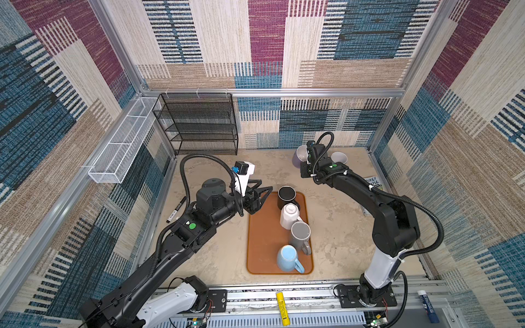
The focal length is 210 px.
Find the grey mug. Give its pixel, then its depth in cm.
(300, 231), 79.3 cm
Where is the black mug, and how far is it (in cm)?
(286, 194), 92.2 cm
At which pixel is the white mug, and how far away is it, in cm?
(290, 212), 84.8 cm
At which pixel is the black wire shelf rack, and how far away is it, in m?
(186, 119), 1.106 m
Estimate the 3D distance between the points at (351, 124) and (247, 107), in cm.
58.0
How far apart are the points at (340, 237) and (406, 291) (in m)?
0.277
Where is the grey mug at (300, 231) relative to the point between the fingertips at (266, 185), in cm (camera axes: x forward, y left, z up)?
13.6, -13.3, -18.7
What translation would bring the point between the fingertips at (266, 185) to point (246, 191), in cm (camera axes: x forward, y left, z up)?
-7.7, 5.6, -1.3
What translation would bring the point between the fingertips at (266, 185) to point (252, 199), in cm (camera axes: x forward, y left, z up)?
-9.4, 3.9, -3.3
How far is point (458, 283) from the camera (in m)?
0.728
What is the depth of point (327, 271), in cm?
81.2
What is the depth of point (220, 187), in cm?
49.8
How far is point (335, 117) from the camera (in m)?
1.119
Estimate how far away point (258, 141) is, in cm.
123.4
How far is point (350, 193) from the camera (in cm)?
60.6
